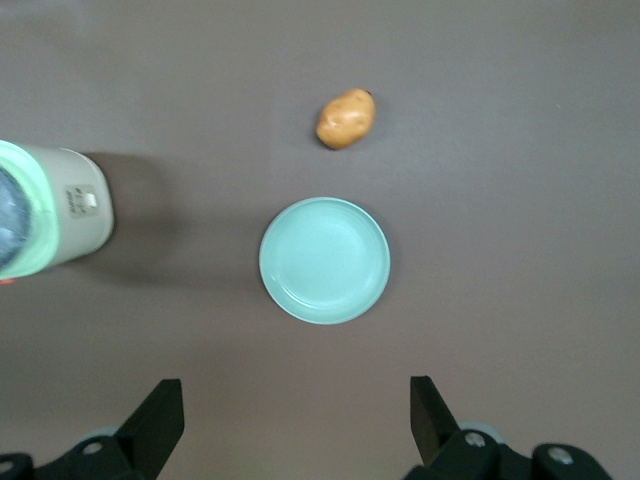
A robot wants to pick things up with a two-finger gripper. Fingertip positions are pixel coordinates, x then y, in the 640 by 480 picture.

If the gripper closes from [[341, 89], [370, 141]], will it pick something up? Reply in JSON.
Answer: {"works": true}

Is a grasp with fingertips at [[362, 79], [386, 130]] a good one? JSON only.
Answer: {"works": false, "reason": "slips"}

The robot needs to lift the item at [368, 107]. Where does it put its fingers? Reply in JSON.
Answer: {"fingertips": [[332, 93], [359, 147]]}

